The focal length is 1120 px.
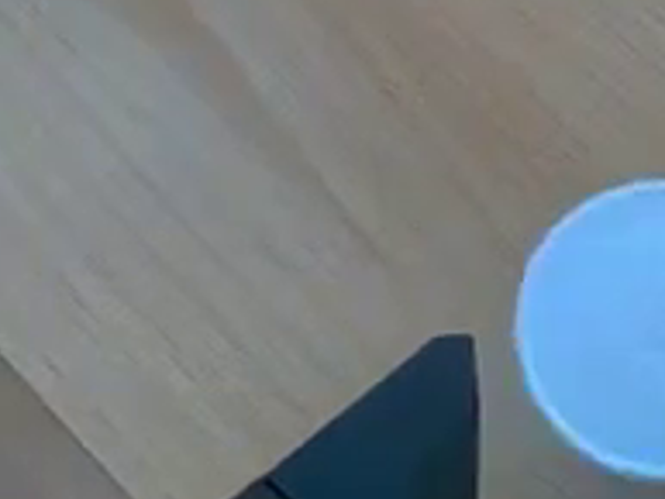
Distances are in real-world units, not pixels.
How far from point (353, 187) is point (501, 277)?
0.086ft

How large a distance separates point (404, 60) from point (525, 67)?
0.019m

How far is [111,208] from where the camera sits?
177 mm

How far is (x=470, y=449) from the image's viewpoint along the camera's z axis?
0.091 m

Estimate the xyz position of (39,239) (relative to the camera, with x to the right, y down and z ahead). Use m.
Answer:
(-0.043, -0.002, 0.178)

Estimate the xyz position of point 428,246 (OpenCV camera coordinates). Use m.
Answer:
(0.015, -0.001, 0.164)

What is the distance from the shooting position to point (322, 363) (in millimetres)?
164

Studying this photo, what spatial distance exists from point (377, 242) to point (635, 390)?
0.080 m

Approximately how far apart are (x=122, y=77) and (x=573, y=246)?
0.106 m

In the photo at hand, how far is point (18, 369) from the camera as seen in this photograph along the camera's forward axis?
17.5 centimetres

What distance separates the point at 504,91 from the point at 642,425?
86mm

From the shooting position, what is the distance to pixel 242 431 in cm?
16.4

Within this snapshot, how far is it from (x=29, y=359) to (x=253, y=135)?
0.150ft

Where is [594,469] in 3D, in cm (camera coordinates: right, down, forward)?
(3.6, 3.0, 15.1)

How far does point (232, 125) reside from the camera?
0.175 meters

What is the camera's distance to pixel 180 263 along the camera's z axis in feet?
0.565

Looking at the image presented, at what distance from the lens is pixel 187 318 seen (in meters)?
0.170

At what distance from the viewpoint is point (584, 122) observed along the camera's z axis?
0.531ft
